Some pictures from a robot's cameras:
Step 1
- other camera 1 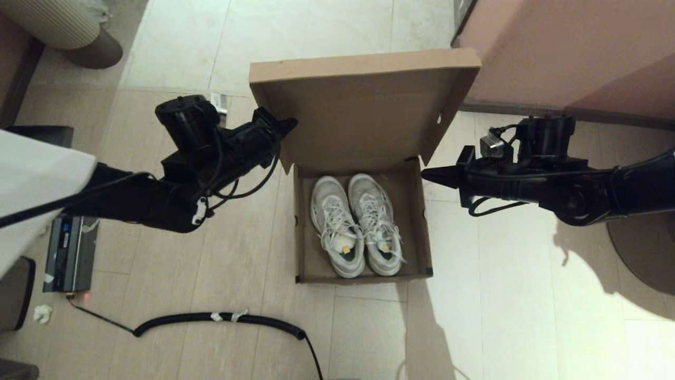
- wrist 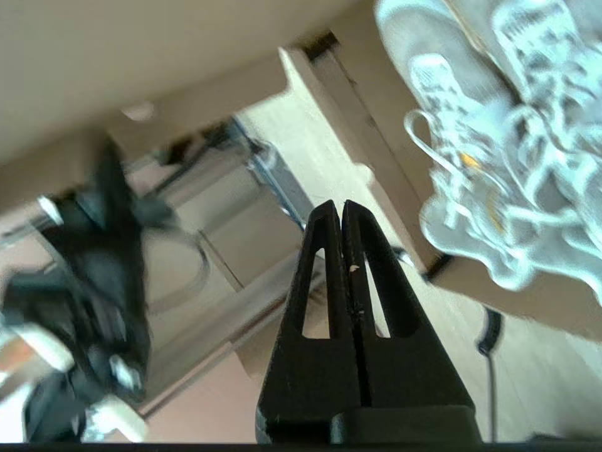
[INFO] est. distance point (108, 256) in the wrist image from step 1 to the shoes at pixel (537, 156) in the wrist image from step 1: 368 millimetres
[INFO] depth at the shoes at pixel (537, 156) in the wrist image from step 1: 254 millimetres
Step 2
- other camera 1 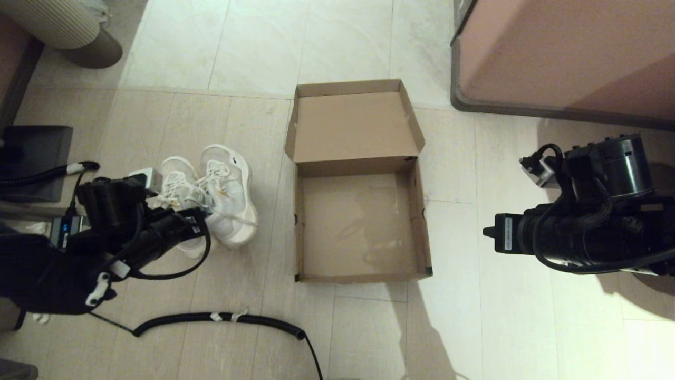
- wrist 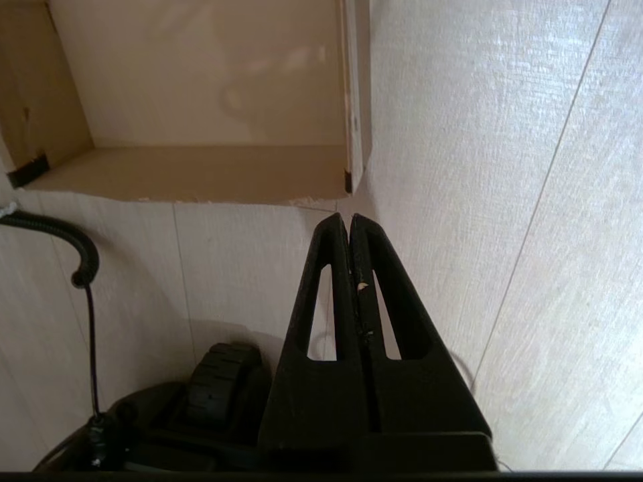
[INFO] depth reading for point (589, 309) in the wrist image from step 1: 299 millimetres
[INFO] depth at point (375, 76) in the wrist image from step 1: 413 millimetres
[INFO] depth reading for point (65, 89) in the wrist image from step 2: 441 millimetres
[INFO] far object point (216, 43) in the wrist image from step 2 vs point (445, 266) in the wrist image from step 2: point (445, 266) in the wrist image from step 2
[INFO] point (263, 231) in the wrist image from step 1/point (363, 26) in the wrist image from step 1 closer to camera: point (363, 26) in the wrist image from step 1
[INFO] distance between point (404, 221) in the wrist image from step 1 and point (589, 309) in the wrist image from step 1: 186 millimetres
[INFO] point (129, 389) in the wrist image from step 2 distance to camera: 749 millimetres
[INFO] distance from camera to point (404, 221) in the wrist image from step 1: 437 millimetres
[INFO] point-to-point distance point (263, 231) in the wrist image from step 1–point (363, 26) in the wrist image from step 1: 977 millimetres
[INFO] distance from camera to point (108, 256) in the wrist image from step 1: 388 millimetres
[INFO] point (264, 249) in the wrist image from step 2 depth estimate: 533 millimetres
